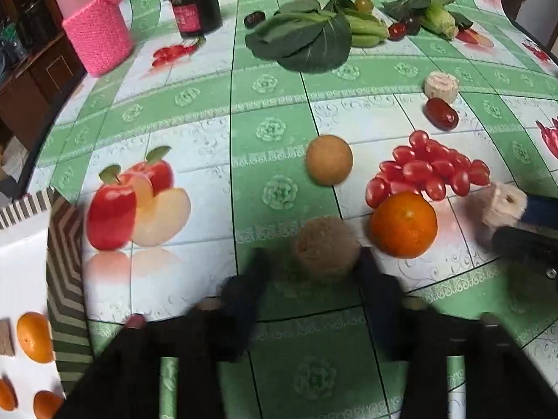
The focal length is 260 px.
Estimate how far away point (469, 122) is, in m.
0.177
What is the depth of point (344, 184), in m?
0.149
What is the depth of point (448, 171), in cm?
15.3
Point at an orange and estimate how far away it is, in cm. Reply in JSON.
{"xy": [403, 225], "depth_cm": 10.9}
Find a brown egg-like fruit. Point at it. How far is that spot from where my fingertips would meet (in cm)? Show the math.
Where the fingertips would meet: at (311, 254), depth ≈ 13.1 cm
Brown egg-like fruit: at (327, 156), depth ≈ 13.2 cm
Ahead = object depth - fingertip depth = 13.2 - 13.1 = 0.1 cm
Right of the fingertips ≈ 0.8 cm
Down from the fingertips ≈ -5.0 cm
Distance = √(ahead² + right² + down²) = √(0.1² + 0.8² + (-5.0)²) = 5.1 cm
